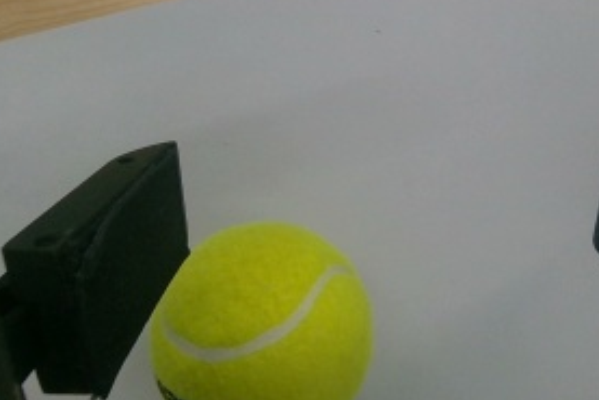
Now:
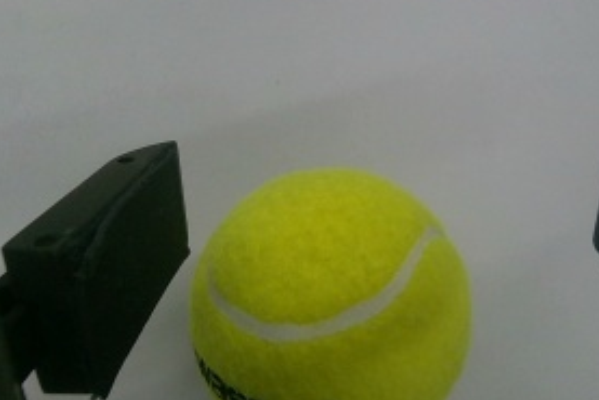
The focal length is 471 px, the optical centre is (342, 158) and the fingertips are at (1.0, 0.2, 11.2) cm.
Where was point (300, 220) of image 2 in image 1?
[228, 269]
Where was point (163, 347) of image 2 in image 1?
[129, 372]
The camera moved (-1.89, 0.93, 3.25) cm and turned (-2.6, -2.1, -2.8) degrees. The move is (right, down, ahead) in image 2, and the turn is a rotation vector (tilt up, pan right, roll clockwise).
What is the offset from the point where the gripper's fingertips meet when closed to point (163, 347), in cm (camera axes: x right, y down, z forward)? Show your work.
In image 1: (129, 372)
Lens distortion: small, but there's too little parallax to triangulate reliably
Estimated depth ≈ 13.6 cm
Right of the camera = (x − centre x) × depth / focal length = (163 − 342) × 13.6 / 471 = -5.2 cm
Down from the camera = (y − centre y) × depth / focal length = (347 − 158) × 13.6 / 471 = 5.5 cm
From the fingertips = (right, down, depth) − fingertips = (-5.2, 5.5, 13.6) − (1.0, 0.2, 11.2) = (-6.2, 5.3, 2.4) cm
If I closed now, would that point be between the fingertips? no
